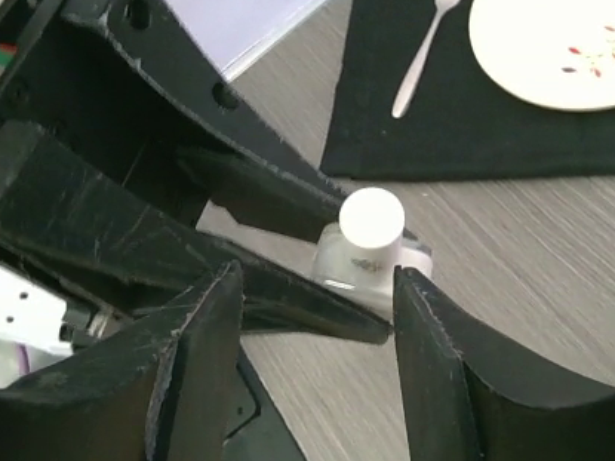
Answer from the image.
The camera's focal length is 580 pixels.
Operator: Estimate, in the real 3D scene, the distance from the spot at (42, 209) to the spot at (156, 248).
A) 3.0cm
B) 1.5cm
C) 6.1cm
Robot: A
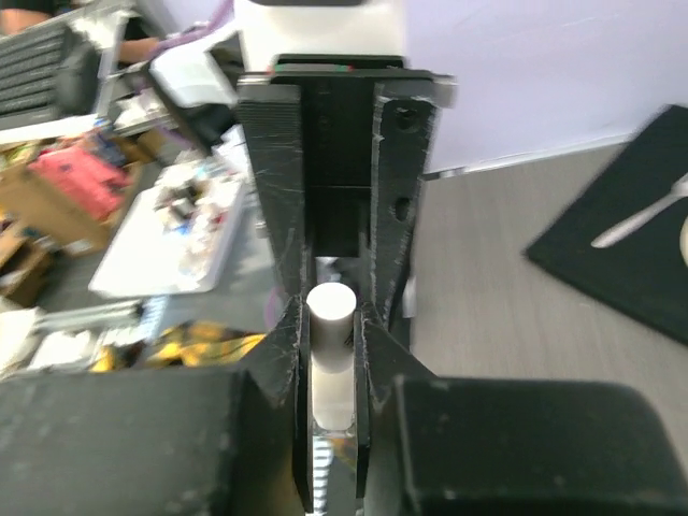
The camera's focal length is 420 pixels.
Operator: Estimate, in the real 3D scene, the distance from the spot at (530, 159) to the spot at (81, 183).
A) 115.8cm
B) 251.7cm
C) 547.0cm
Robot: B
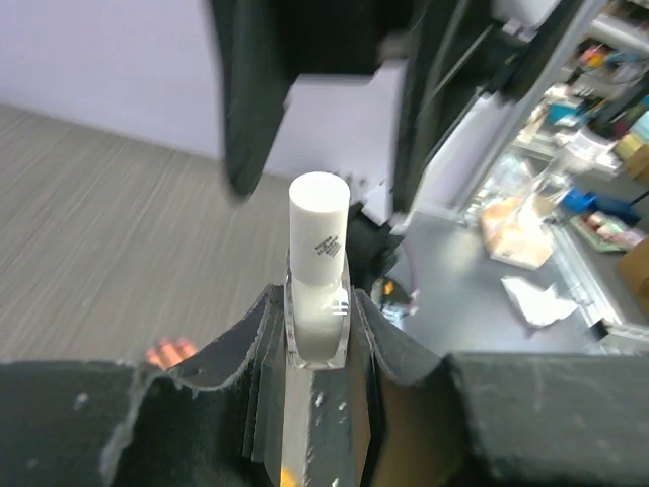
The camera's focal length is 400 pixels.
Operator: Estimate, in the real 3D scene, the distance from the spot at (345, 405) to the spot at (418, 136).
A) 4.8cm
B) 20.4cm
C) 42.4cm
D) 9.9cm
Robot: C
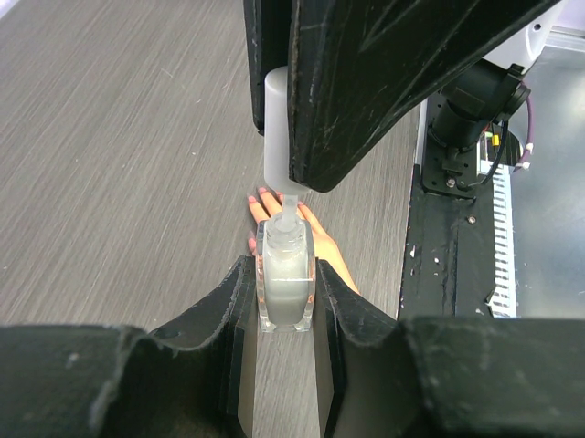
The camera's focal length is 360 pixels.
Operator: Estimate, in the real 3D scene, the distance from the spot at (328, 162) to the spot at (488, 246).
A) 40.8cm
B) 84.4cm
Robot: A
